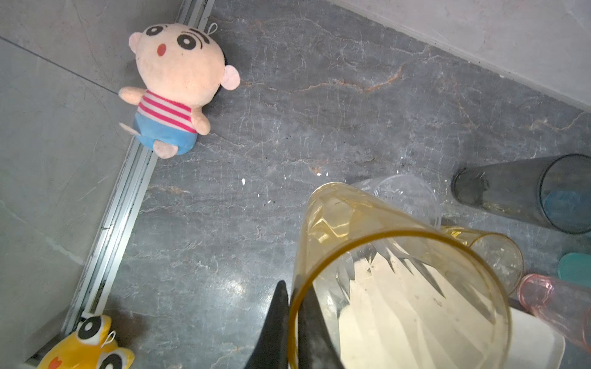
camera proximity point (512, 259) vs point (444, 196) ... point (512, 259)
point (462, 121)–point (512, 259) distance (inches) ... 8.4
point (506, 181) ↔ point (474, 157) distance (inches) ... 4.5
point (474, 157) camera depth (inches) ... 14.5
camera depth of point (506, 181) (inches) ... 10.5
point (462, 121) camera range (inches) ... 14.4
